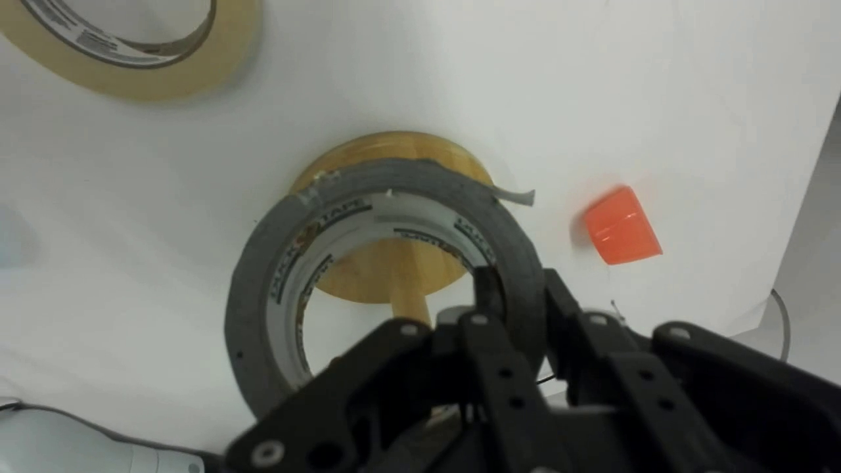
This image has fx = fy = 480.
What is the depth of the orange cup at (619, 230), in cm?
37.6
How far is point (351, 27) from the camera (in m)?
0.271
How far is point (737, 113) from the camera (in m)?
0.374
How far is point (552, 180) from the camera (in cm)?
38.2
